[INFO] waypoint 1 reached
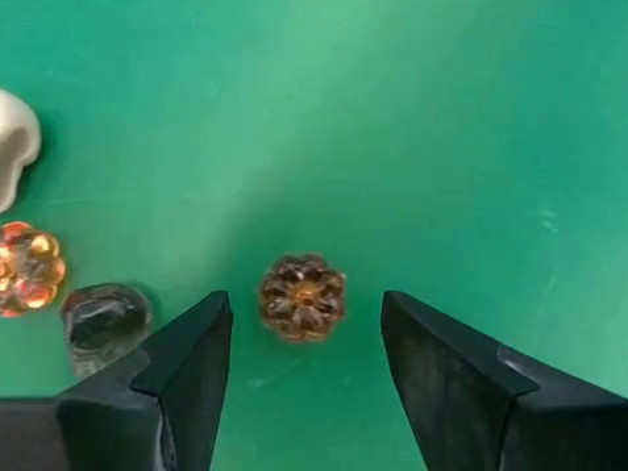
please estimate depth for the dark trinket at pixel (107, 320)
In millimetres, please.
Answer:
103 mm
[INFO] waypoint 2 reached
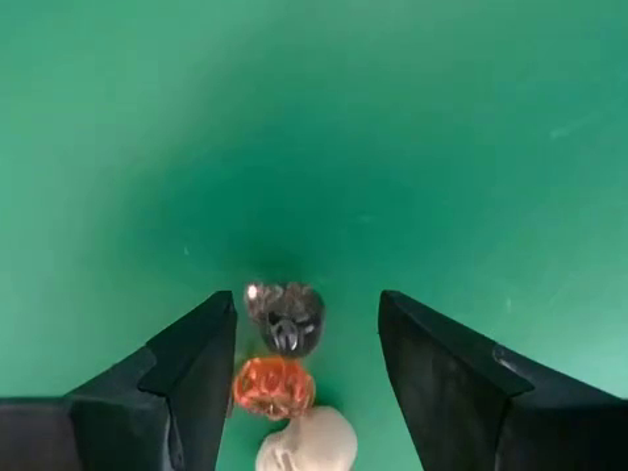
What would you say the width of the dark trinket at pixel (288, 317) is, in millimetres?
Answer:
21 mm
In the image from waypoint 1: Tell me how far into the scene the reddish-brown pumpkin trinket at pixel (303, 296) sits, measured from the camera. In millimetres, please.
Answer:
107 mm
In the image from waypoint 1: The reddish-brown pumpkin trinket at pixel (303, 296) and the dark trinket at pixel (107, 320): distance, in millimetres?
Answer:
48 mm
